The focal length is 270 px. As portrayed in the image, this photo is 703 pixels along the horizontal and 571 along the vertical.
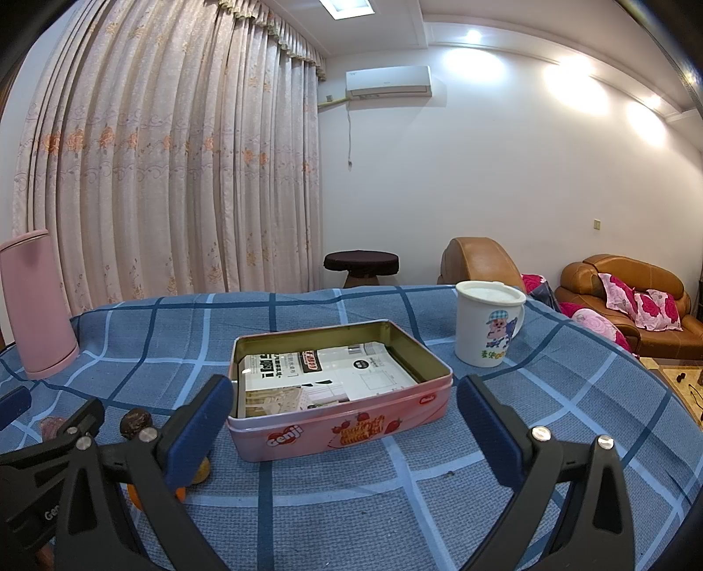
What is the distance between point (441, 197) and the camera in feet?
7.284

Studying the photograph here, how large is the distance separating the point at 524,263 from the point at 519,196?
62.8 cm

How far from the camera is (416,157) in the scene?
216.8 cm

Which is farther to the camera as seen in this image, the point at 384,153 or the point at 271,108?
the point at 384,153

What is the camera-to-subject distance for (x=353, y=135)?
89.24 inches

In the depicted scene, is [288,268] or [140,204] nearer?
[140,204]

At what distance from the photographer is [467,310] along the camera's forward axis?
0.308m

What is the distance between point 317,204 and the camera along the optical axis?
236.9 centimetres

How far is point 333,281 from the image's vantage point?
2.762 meters

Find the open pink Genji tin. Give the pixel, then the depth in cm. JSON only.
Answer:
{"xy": [341, 428], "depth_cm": 19.6}

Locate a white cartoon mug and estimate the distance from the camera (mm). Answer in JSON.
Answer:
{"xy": [487, 325], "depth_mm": 290}

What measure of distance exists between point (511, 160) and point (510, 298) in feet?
7.899

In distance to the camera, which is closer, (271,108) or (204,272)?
(204,272)

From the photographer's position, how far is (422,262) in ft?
8.121

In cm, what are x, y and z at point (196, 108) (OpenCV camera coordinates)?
(-80.2, -104.9, 101.9)

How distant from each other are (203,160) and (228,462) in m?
1.435

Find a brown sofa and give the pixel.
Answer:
(621, 273)

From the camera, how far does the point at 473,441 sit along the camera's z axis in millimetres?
195

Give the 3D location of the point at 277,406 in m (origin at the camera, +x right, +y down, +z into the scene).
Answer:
(-0.067, 0.107, 0.252)

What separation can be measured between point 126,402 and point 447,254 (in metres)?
1.797
